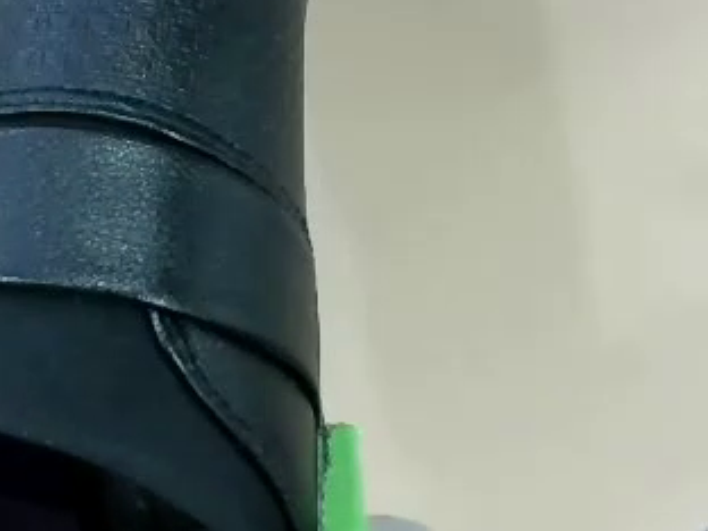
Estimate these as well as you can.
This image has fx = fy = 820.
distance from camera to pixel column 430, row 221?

0.35 metres

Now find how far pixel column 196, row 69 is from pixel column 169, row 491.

0.05 metres

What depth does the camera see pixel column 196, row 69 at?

0.11 metres

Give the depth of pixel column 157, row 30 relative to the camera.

0.10 metres

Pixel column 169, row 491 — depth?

0.09 metres

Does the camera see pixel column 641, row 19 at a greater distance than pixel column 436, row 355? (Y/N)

N

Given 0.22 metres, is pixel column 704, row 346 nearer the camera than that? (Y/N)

N

